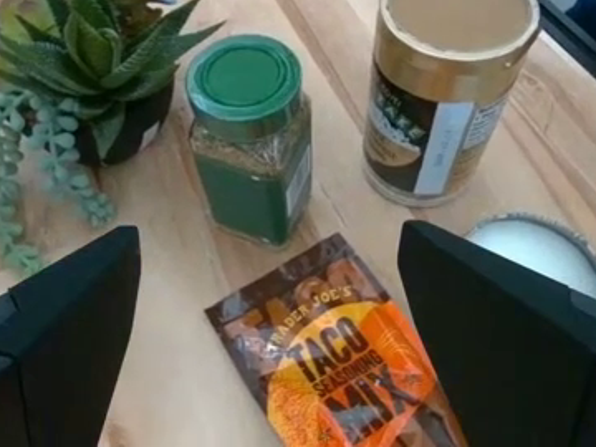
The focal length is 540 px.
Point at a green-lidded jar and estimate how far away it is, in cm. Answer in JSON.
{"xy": [249, 134], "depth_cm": 20.6}
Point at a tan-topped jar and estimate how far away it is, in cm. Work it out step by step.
Position in the image: (447, 83)
Edge pixels: (373, 75), (508, 90)
Span in the image = sqrt((508 - 373)^2 + (90 - 75)^2) = 136 px
Real span ≈ 5.2 cm
Distance from the camera = focal length * real span / span in the image = 540 * 5.2 / 136 = 20.6 cm
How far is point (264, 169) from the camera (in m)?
0.22
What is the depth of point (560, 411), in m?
0.06
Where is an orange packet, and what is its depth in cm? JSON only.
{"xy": [331, 346], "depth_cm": 24.3}
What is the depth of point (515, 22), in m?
0.20
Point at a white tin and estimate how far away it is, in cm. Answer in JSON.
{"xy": [530, 250], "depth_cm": 22.9}
